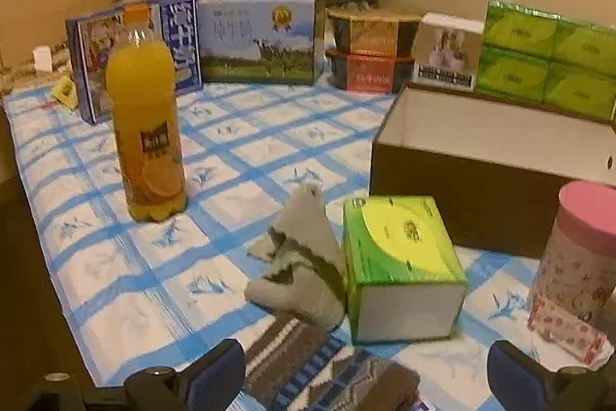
What's the actual width across the green tissue pack at pixel (402, 262)? Use meters.
~0.101 m.
Actual length of the green tissue pack at pixel (402, 262), please. Use meters.
~0.144 m.
Ranking the pink-lidded cylindrical container at pixel (598, 223) and the juice bottle at pixel (139, 68) by distance from the camera, which comes out farther?
The juice bottle.
What's the camera depth reading for the green tissue box at pixel (509, 73)? Use meters.
~0.788 m.
